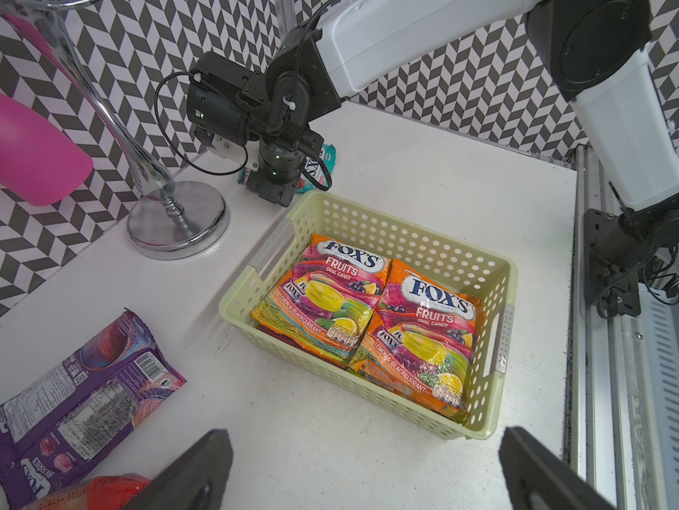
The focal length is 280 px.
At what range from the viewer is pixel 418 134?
62.0 centimetres

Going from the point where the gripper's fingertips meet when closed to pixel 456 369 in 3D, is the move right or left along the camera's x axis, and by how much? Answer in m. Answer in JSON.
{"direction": "right", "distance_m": 0.119}

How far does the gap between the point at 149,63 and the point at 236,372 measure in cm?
46.4

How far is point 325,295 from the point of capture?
1.126ft

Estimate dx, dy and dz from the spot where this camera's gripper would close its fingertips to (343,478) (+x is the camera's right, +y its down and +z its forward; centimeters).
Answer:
(0.0, 15.9, 18.8)

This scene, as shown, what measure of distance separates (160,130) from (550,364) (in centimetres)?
66.8

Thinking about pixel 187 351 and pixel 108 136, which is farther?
pixel 108 136

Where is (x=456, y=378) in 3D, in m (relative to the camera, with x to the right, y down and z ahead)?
(0.122, 0.120, 0.283)

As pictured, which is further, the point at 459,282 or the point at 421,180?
the point at 421,180

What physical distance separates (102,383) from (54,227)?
0.248 m

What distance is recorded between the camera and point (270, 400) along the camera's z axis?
1.061 ft

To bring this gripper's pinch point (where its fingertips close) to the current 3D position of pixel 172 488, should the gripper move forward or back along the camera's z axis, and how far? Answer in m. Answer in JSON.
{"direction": "back", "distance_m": 0.027}

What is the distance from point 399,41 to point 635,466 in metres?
0.473

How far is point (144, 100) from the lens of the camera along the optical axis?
1.582 feet

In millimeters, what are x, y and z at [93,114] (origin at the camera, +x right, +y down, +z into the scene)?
(-346, -183, 429)

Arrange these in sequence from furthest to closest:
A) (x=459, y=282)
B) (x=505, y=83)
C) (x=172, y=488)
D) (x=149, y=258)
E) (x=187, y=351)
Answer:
(x=505, y=83) > (x=149, y=258) > (x=459, y=282) > (x=187, y=351) > (x=172, y=488)

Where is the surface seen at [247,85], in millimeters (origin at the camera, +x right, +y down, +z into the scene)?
(-95, -166, 316)

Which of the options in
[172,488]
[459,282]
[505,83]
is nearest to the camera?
[172,488]

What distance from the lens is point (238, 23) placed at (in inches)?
23.17

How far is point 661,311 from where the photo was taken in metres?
0.386

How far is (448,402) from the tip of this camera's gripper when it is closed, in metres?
0.225

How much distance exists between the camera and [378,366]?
28.8cm

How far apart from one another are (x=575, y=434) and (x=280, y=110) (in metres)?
0.464

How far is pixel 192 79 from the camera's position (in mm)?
325

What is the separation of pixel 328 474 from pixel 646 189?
436mm

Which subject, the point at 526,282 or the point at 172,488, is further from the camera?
the point at 526,282

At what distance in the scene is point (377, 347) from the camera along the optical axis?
0.294 m
